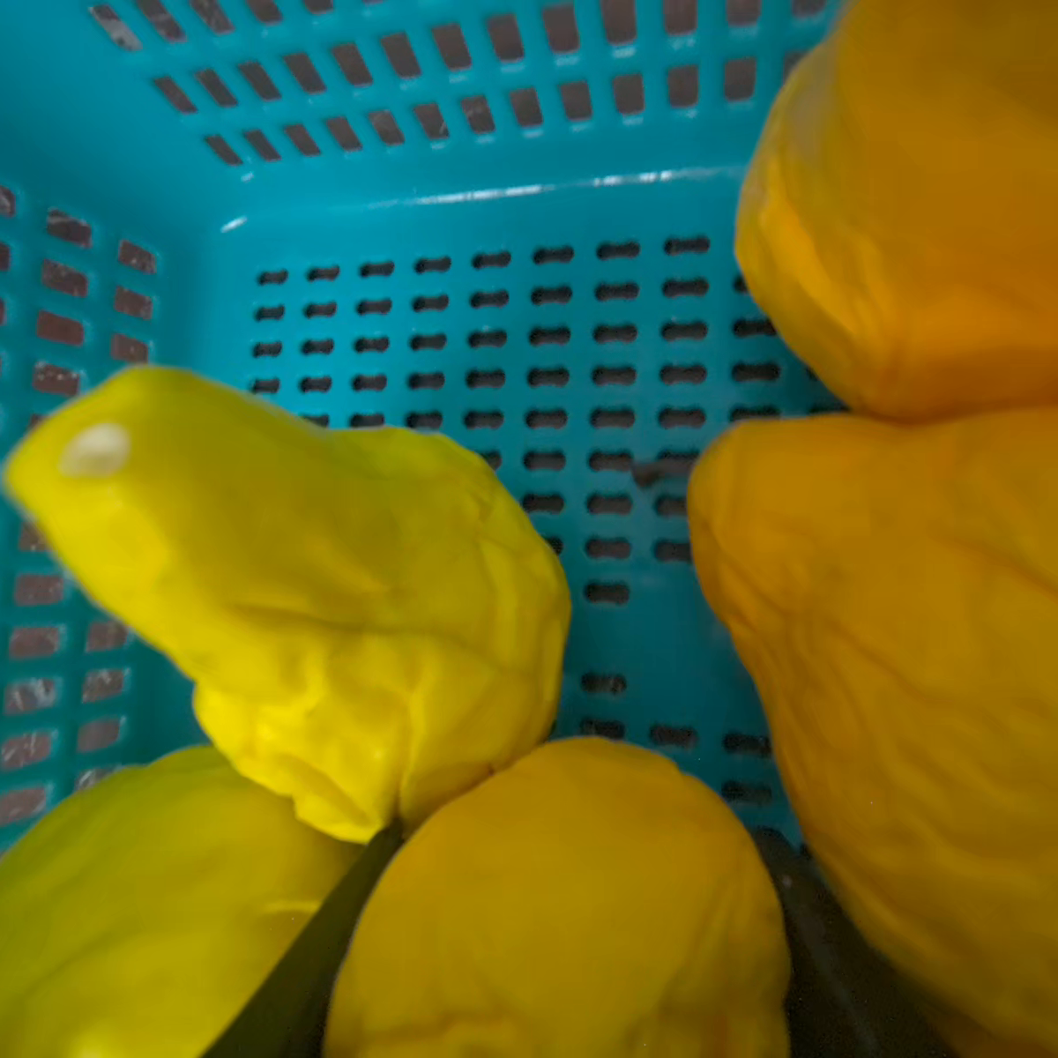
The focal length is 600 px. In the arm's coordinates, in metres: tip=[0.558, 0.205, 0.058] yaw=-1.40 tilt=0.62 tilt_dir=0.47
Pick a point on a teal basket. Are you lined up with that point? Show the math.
Teal basket: at (396, 211)
Spot straight below the gripper: (576, 860)
Gap right in the image: about -0.052 m
Gap up in the image: about 0.128 m
Image right, in the arm's axes = (cos(yaw), sin(yaw)) = (cos(-1.40), sin(-1.40)) = (0.170, -0.985)
Image up, in the arm's axes = (-sin(yaw), cos(yaw)) = (0.985, 0.170)
Move = gap right * image right + gap up * image up = -0.052 * (0.170, -0.985) + 0.128 * (0.985, 0.170) = (0.117, 0.073) m
New position = tip + move = (0.558, 0.205) + (0.117, 0.073) = (0.675, 0.278) m
Length of the move = sqrt(0.117^2 + 0.073^2) = 0.138 m
Lined up (within 0.02 m)? 0.138 >= 0.02, so no
